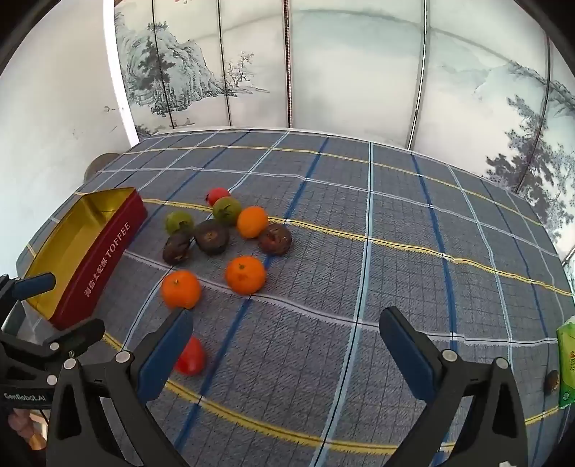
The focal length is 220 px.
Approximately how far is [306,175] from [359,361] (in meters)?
0.287

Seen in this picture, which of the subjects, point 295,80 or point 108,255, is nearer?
point 108,255

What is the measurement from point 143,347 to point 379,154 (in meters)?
0.493

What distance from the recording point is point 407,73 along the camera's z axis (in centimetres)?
53.7

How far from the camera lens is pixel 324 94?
716mm

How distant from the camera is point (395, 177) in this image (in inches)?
14.14

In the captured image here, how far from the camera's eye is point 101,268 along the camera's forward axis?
203mm

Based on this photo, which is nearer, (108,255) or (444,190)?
(108,255)

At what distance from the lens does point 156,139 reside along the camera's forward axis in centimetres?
60.5

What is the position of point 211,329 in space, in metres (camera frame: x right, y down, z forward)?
(-0.069, 0.086, 0.177)

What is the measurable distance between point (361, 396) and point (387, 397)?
2.3 cm

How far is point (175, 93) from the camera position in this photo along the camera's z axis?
3.559 ft

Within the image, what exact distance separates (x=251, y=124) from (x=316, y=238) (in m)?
0.985

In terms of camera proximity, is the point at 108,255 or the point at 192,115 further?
the point at 192,115

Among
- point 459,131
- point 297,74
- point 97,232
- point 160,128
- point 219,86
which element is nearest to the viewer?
point 97,232

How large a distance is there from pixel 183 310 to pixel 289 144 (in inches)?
17.32

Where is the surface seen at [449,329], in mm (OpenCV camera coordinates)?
(162, 93, 162)

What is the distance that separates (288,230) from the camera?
0.793ft

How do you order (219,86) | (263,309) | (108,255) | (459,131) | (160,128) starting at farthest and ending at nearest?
1. (160,128)
2. (219,86)
3. (459,131)
4. (108,255)
5. (263,309)

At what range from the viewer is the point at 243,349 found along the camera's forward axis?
6.44 inches

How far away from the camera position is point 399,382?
0.136m

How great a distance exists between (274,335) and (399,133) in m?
0.835

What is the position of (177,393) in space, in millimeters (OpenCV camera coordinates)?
(-91, 131, 131)
